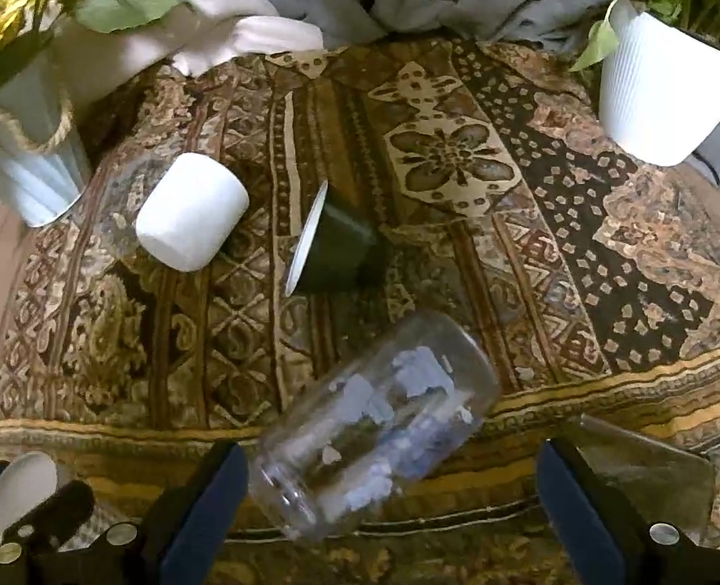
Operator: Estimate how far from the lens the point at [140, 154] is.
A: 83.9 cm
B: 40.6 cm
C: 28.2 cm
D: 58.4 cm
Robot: B
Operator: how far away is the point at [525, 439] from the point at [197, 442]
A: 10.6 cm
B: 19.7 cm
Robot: B
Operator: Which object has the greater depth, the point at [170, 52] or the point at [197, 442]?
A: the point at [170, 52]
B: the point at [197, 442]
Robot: A
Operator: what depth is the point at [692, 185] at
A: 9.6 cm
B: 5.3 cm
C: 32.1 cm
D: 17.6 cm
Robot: C
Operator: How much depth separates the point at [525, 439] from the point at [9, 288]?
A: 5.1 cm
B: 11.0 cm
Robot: B
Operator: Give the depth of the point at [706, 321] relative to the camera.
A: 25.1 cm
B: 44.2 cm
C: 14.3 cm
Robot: A
